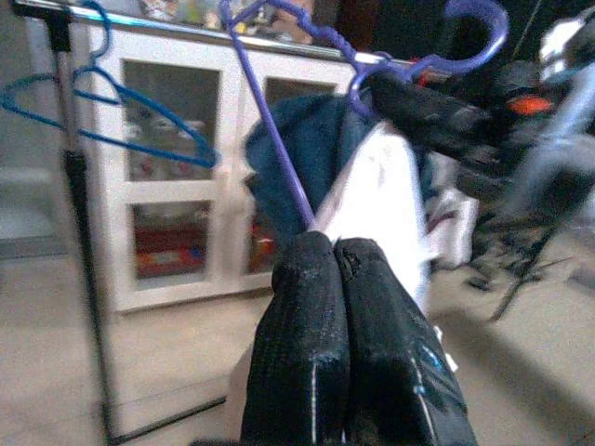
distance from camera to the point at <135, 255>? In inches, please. 44.9 inches.
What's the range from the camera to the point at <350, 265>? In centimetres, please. 7.8 centimetres.
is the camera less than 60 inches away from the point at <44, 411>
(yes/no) Yes.
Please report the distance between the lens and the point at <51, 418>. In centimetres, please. 86.8 centimetres.
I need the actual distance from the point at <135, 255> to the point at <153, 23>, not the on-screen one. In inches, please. 25.7 inches.
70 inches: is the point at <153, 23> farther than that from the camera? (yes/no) No.
